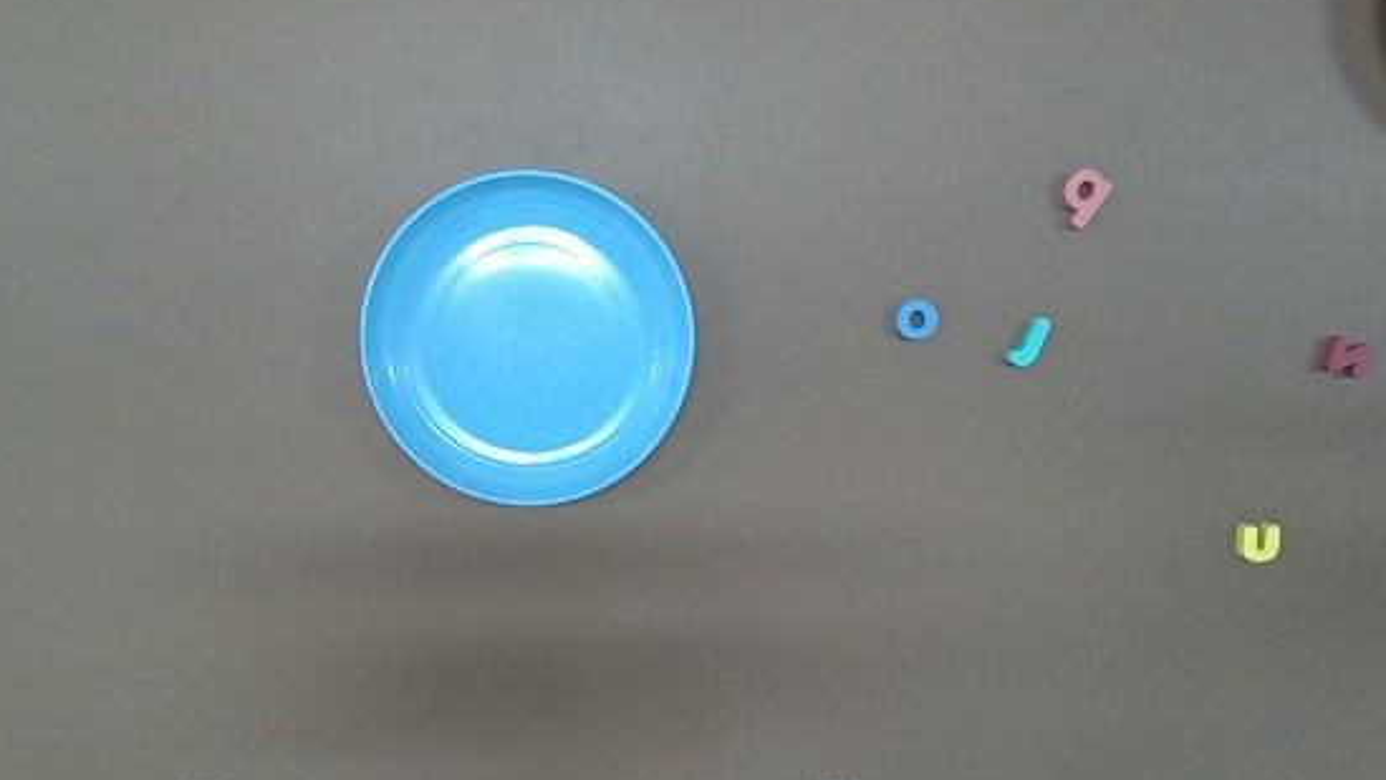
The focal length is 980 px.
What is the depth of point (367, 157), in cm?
58.3
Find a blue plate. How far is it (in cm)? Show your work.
Pixel: (531, 326)
Edge pixels: (362, 338), (693, 338)
Size in pixels = 693 - 362 = 331 px
True size ≈ 19.5 cm
Distance = focal length * true size / size in pixels = 980 * 19.5 / 331 = 57.7 cm
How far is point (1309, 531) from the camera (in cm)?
62.3
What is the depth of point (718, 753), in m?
0.636
